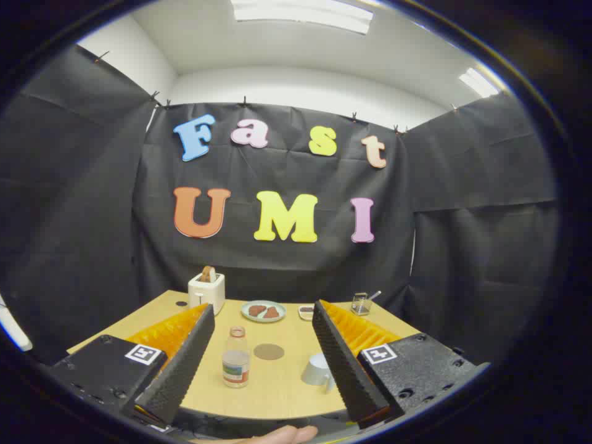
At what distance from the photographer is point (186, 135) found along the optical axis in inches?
42.08

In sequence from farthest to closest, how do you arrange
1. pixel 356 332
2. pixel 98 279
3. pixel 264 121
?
1. pixel 264 121
2. pixel 98 279
3. pixel 356 332

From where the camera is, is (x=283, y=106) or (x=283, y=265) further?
(x=283, y=106)

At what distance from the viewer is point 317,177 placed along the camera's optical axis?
121.1 cm

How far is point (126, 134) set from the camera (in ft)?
2.522

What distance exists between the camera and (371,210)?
1.236 metres

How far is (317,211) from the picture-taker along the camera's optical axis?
116.4 centimetres

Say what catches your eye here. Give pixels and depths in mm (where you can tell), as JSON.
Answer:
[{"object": "white toaster", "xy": [206, 290], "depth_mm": 691}, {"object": "white cup", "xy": [317, 370], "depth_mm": 333}, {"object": "wooden table", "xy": [282, 388]}, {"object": "glass", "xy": [361, 303]}, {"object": "plate", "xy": [263, 311], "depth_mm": 782}, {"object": "small dish", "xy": [306, 311], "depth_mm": 830}]

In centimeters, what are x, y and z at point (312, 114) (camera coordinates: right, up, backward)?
(15.8, 90.2, -128.9)

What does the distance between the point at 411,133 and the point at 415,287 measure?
136.1cm

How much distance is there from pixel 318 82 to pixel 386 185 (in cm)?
122.8

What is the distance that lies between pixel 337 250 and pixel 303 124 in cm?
97.7

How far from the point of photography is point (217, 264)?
0.994 metres

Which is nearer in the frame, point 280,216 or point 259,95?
point 280,216

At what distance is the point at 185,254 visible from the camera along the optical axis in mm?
969

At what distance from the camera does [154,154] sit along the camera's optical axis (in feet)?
3.207

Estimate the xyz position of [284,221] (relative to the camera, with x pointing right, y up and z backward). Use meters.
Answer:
(-0.062, 0.002, -1.113)

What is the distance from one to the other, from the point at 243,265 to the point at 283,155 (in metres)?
0.784
